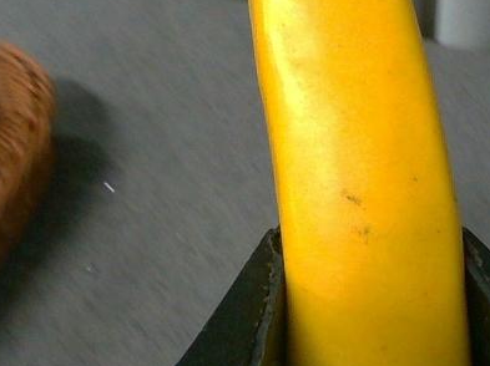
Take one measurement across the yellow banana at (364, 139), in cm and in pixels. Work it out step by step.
Real size ≈ 3.0 cm
Opposite edges: (271, 148), (441, 133)
Apparent size = √((441 - 271)² + (148 - 133)²) = 171 px
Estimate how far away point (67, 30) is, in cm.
55.4
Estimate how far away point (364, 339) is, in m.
0.07
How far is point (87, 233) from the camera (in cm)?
37.3
